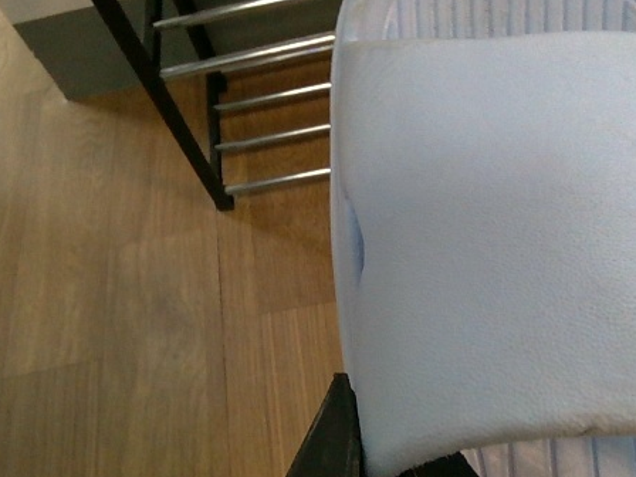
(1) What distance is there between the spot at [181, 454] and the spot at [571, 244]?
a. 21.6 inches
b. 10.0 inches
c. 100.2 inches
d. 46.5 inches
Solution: a
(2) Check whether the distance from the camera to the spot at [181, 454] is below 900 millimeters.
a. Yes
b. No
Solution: a
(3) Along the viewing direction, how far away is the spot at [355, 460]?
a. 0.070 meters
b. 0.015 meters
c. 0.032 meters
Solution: a
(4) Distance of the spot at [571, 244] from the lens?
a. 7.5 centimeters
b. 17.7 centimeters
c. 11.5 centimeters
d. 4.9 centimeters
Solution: a
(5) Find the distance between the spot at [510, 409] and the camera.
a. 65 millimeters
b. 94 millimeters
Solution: a
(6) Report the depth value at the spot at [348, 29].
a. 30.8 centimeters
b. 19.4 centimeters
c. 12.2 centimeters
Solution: c
